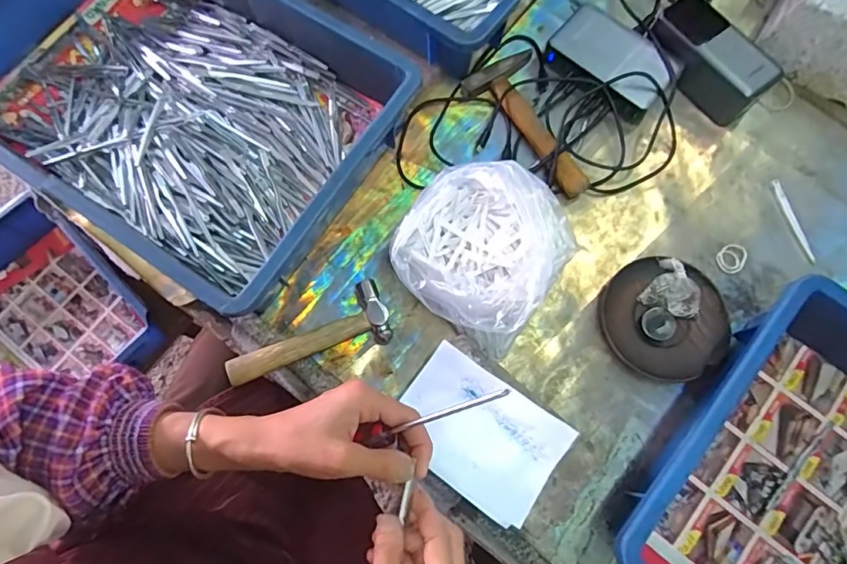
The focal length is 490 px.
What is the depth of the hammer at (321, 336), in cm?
45.7
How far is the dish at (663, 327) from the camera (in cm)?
46.5
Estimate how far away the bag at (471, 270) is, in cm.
43.7
